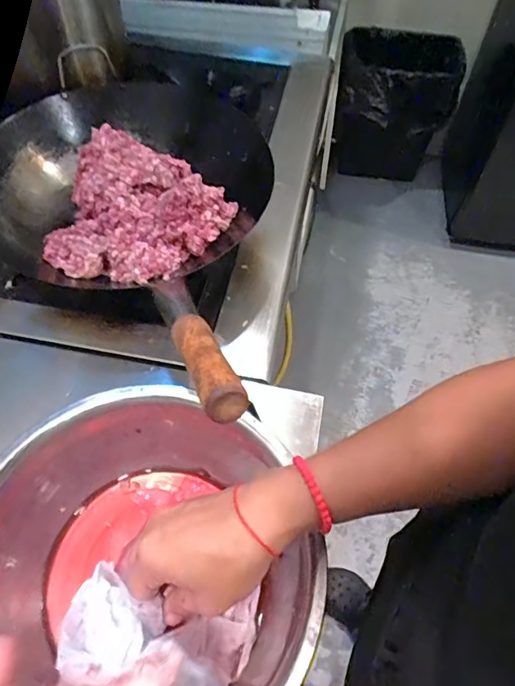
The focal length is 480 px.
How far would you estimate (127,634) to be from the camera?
325mm

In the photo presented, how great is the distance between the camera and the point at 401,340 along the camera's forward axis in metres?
1.549

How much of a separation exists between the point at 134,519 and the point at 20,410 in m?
0.190

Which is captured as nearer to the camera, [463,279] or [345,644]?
[345,644]

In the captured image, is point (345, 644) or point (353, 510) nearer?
point (353, 510)

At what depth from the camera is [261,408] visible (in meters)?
0.547

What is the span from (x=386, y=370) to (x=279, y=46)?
0.918 metres

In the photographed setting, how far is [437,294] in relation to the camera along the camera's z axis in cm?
162.9

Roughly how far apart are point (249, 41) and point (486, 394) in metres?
0.917

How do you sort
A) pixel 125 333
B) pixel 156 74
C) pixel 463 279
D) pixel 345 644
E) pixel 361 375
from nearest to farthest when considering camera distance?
pixel 125 333 < pixel 156 74 < pixel 345 644 < pixel 361 375 < pixel 463 279

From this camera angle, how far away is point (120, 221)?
59.2cm

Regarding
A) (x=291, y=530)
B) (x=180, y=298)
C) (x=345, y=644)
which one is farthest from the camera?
(x=345, y=644)

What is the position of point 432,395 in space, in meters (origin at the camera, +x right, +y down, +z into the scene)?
(0.120, 0.036, 0.333)

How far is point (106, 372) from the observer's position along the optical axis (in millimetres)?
570

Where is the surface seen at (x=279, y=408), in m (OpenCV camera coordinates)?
(0.025, 0.075, 0.550)

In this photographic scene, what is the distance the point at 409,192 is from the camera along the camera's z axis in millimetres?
1859

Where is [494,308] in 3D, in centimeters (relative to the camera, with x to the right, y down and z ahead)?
(78.3, -11.5, 159.9)

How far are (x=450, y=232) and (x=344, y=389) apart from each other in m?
0.794

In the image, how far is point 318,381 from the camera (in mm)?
1438

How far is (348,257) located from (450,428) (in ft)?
4.708

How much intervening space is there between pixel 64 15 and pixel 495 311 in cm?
141.8

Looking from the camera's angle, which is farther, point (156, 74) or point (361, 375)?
point (361, 375)

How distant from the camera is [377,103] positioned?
1651 millimetres
